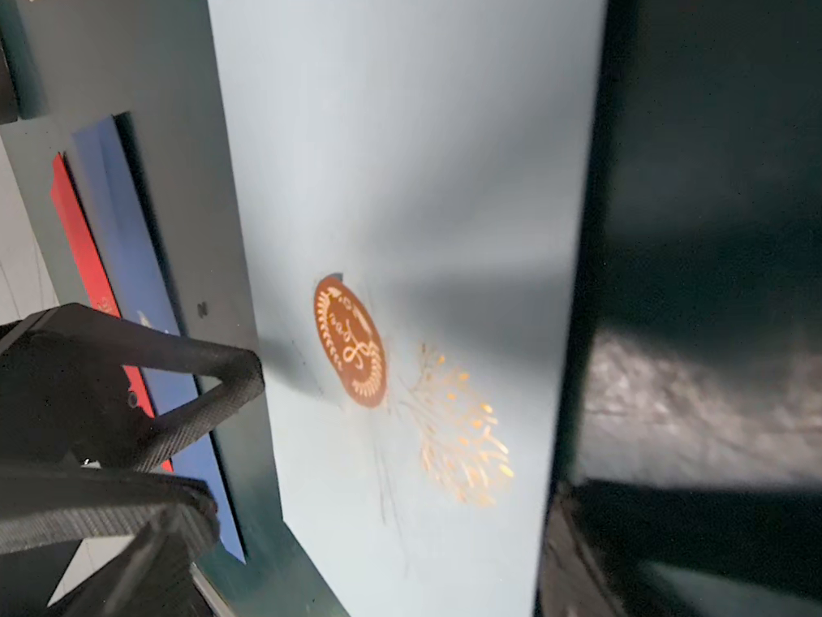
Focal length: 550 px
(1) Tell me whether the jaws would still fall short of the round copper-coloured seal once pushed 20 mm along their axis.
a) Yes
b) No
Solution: a) Yes
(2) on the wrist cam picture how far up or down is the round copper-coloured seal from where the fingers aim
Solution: 4 mm up
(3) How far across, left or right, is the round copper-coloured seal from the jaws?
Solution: 1 mm left
